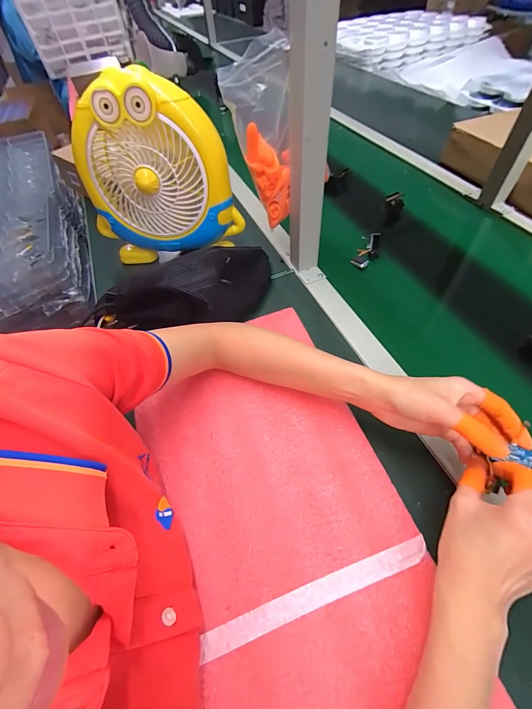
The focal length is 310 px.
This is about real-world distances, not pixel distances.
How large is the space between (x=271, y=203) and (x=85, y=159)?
11.62 inches

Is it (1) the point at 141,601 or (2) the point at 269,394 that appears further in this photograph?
(2) the point at 269,394

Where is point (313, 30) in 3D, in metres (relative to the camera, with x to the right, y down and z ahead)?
(0.050, -0.343, 0.327)

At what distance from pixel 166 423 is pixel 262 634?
0.23m

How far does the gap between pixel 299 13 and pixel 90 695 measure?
1.857ft

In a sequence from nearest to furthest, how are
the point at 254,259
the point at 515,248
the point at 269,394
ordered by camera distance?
the point at 269,394, the point at 254,259, the point at 515,248

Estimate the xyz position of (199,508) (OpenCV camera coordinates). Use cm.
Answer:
(-7.2, 16.7, 33.5)

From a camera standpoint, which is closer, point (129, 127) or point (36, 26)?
point (129, 127)

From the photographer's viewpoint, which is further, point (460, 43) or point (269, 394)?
point (460, 43)

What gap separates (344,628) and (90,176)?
66.4 centimetres

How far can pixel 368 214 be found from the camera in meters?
0.67

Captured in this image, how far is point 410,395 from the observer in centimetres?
28.9

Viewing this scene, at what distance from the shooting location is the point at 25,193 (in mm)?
741

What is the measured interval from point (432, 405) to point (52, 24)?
2.36 meters

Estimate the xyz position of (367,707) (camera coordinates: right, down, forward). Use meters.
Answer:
(0.079, 0.277, 0.244)

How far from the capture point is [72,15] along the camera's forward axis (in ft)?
4.76

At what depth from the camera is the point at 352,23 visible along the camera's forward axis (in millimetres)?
1480

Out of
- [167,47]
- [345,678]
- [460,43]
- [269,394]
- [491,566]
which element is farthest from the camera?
[460,43]

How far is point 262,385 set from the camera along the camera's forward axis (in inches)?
16.42

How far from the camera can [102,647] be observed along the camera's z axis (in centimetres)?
17.5

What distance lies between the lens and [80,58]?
1572 millimetres

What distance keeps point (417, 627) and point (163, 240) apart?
0.62 metres

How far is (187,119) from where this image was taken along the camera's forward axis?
0.43 m
